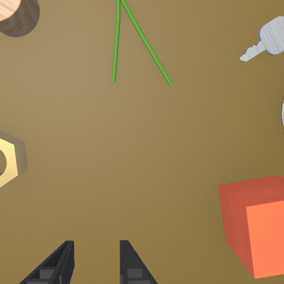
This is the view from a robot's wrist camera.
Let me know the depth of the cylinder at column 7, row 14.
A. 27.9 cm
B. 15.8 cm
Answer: B.
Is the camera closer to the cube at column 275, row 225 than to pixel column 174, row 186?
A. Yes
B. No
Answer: A.
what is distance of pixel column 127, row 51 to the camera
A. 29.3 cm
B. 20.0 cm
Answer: B.
